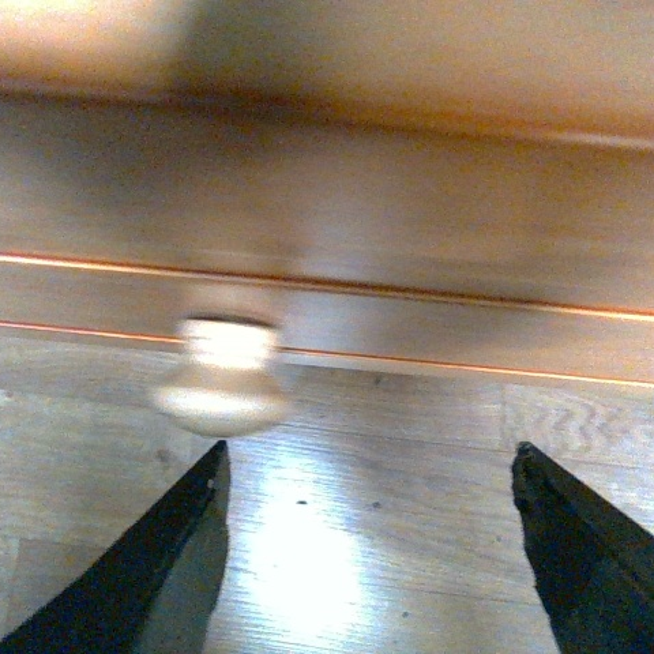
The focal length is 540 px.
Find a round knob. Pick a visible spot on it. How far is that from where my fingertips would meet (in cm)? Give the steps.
Where the fingertips would meet: pixel (360, 455), depth ≈ 10.0 cm
Round knob: pixel (224, 378), depth ≈ 9.3 cm
Ahead = object depth − fingertip depth = 9.3 − 10.0 = -0.7 cm
Right of the fingertips ≈ -2.4 cm
Down from the fingertips ≈ -1.5 cm
Straight-line distance = √(ahead² + right² + down²) = √((-0.7)² + (-2.4)² + (-1.5)²) = 2.9 cm
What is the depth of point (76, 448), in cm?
42.4
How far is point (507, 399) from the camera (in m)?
0.426
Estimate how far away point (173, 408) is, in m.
0.095
